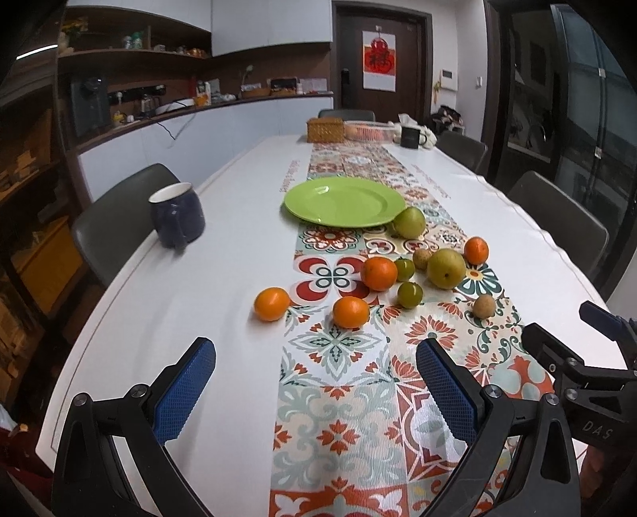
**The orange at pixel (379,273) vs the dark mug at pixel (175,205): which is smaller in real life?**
the orange

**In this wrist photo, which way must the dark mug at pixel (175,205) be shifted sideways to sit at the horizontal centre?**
right

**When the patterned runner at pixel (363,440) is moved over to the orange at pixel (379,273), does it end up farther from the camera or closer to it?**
farther

